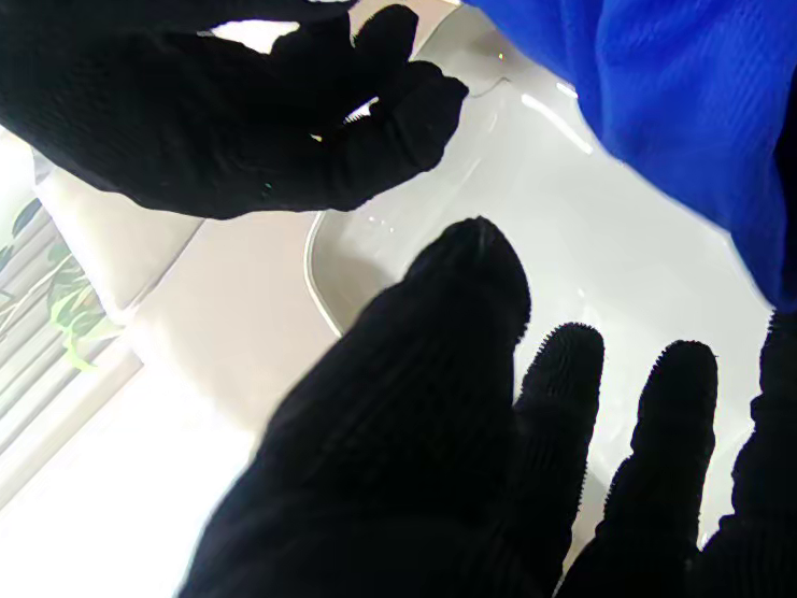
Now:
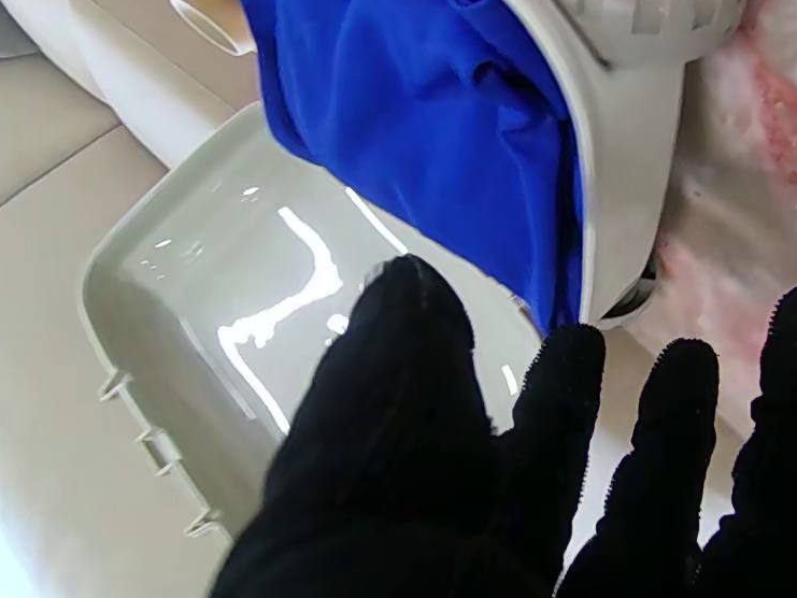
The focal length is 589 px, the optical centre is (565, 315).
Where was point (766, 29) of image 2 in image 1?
out of view
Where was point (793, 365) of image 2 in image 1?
on the gripper
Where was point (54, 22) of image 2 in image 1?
hidden
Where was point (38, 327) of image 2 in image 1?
[268, 315]
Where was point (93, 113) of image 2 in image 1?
hidden
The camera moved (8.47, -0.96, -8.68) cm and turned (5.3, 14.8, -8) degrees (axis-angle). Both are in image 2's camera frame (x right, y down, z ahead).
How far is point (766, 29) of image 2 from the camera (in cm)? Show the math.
Same point in image 1: out of view, so can't triangulate
Depth by eye ≈ 17.7 cm
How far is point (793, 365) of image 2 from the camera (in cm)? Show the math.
Same point in image 1: it moves with the camera, so can't triangulate
Depth by eye ≈ 12.0 cm
